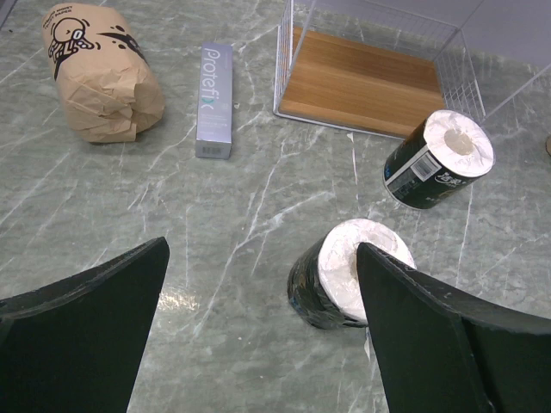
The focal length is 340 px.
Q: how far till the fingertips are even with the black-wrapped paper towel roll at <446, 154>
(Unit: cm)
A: approx. 22.7 cm
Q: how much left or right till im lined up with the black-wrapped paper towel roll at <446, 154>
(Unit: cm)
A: right: 20.9 cm
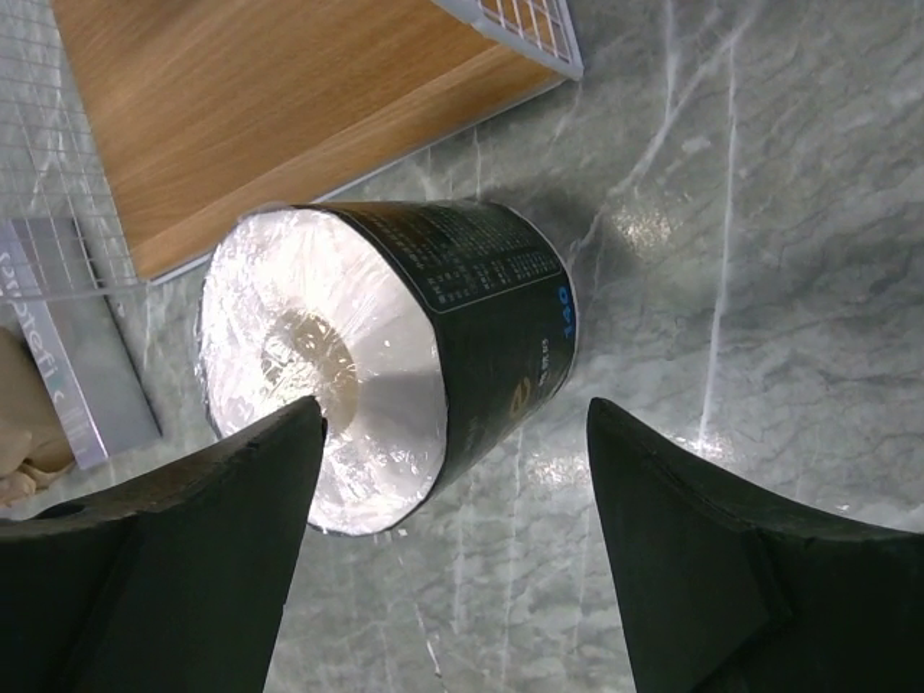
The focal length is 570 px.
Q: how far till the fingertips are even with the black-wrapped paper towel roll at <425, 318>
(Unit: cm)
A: approx. 1.4 cm
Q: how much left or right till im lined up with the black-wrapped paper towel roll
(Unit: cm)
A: left: 0.7 cm
